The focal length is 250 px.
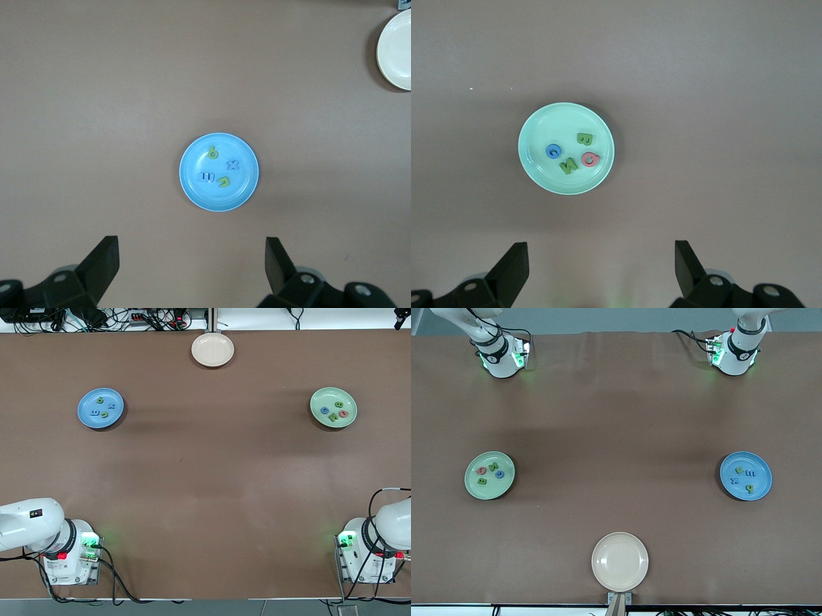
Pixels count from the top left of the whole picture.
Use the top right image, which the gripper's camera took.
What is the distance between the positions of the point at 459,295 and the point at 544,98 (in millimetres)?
449

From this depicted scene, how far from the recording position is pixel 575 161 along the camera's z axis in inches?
21.26

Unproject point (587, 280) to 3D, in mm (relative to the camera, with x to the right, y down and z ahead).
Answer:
(-79, 325, 638)

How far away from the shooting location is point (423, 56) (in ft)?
1.576

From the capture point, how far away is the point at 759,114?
1.687 ft

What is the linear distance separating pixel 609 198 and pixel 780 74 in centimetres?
43.9

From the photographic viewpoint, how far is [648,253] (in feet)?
2.016

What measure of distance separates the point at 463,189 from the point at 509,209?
0.111 m

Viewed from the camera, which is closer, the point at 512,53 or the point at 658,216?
the point at 512,53

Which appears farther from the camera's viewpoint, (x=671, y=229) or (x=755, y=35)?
(x=671, y=229)

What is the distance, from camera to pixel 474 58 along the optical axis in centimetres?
48.2

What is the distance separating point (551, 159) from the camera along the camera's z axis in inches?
21.16

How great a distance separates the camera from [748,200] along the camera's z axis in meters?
0.573

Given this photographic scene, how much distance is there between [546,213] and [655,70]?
1.307 feet

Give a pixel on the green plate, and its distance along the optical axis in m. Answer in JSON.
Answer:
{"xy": [533, 177], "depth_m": 0.530}

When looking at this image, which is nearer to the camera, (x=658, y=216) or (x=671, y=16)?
(x=671, y=16)

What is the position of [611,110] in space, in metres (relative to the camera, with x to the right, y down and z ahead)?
(-0.013, -0.091, 0.512)

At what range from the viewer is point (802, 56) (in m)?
0.482
